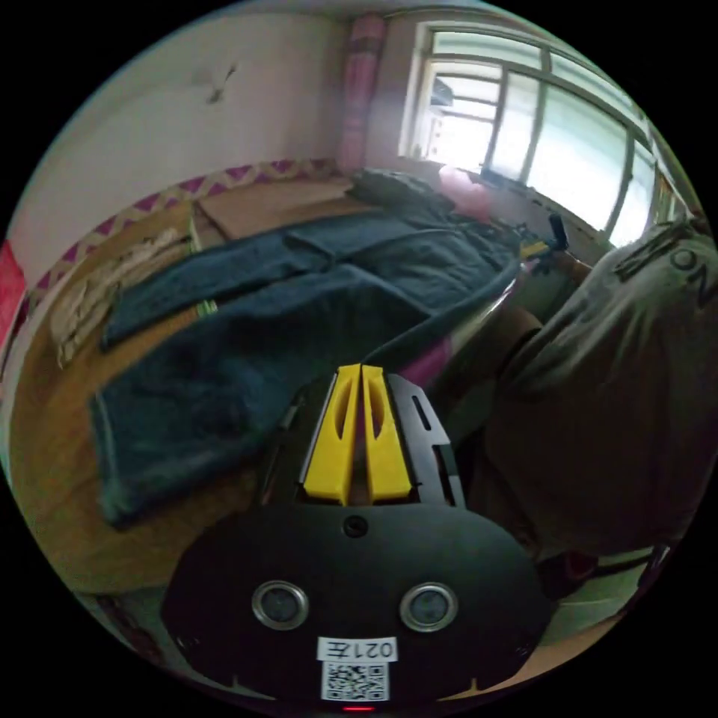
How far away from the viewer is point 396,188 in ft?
2.007

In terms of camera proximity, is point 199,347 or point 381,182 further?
point 381,182

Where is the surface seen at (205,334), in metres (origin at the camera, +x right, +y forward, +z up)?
(-0.210, 0.234, 0.041)

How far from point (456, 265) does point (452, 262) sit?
0.012 meters

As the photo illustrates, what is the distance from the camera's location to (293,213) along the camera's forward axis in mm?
554

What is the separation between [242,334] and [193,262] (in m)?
0.304

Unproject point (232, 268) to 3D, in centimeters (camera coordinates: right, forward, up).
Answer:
(-25.6, 34.1, 18.8)

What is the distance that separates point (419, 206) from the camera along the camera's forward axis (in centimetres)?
67.1

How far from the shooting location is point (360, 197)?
2.287 feet

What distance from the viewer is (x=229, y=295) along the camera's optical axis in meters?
0.310

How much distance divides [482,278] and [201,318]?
1.812 feet

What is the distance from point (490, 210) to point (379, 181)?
76.8 centimetres

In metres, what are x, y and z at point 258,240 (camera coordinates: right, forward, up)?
(-0.244, 0.405, 0.289)

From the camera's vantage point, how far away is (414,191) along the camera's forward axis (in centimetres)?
62.8

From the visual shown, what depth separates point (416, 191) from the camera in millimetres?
630

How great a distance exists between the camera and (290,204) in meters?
0.647

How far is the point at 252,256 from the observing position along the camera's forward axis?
0.366 metres

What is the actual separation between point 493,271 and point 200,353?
0.636 metres

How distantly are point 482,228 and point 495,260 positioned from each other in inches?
14.38

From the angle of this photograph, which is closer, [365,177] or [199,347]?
[199,347]
